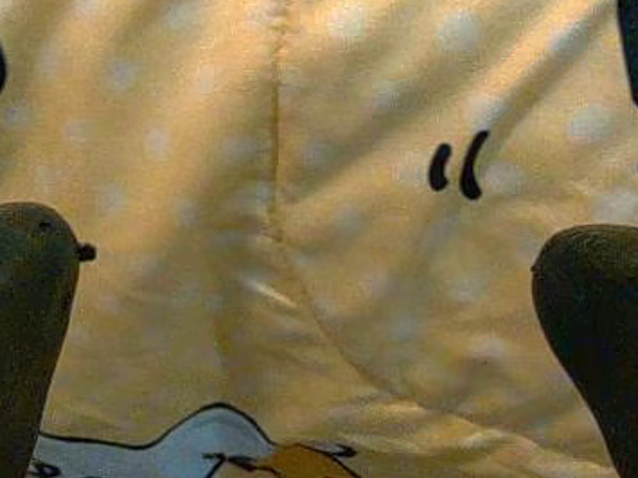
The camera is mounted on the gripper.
the yellow cloth at x=275, y=123 ↔ point x=345, y=281 distance - 0.059 metres
camera depth of the yellow cloth at x=275, y=123 - 0.220 metres
shallower of point x=329, y=142 and point x=18, y=401 - point x=18, y=401
3D dist point x=568, y=168 to point x=286, y=351 - 0.117 metres
lens-to-point x=362, y=13 distance - 0.211 metres
point x=286, y=351/point x=568, y=168 farther from lens - point x=286, y=351
